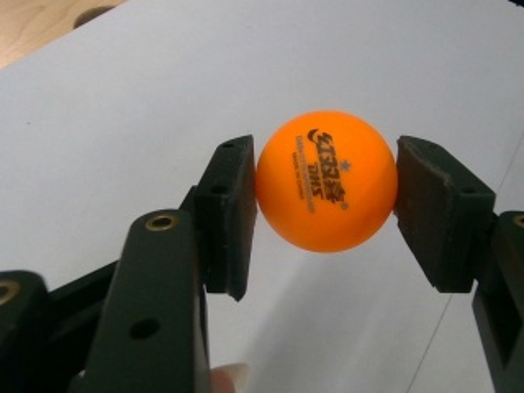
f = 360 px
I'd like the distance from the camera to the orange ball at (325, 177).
approximately 9.1 centimeters
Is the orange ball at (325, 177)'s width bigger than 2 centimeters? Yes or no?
yes
